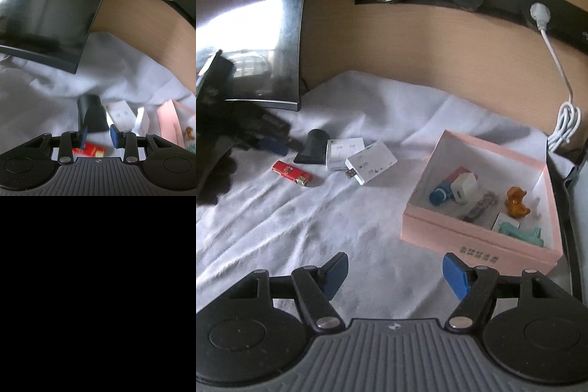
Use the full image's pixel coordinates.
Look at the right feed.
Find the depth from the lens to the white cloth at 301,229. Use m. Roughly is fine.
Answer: 0.29 metres.
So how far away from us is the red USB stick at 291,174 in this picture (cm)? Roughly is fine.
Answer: 35 centimetres.
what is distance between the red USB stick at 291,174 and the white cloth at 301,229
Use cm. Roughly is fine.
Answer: 12 centimetres.
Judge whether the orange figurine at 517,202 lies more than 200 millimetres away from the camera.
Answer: Yes.
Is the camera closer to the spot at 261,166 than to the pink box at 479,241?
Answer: No.
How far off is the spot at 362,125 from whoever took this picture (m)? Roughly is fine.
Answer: 0.42 metres.
